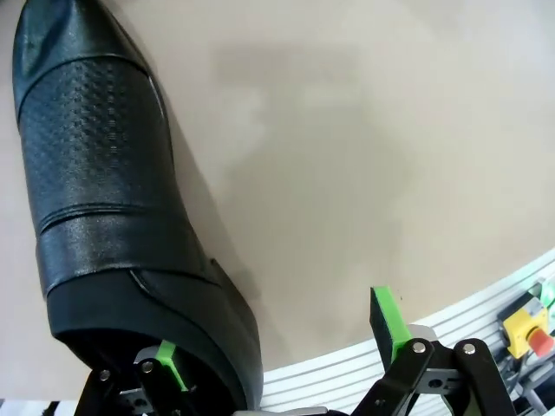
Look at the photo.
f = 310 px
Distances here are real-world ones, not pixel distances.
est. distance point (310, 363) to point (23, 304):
0.37 meters
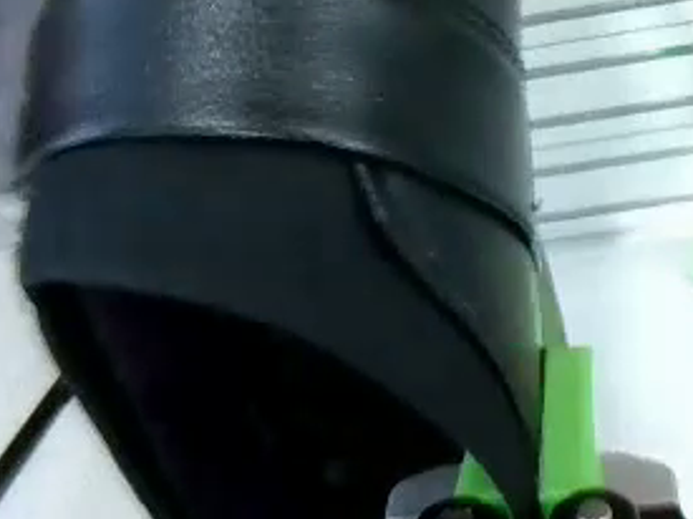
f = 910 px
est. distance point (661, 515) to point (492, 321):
0.03 meters
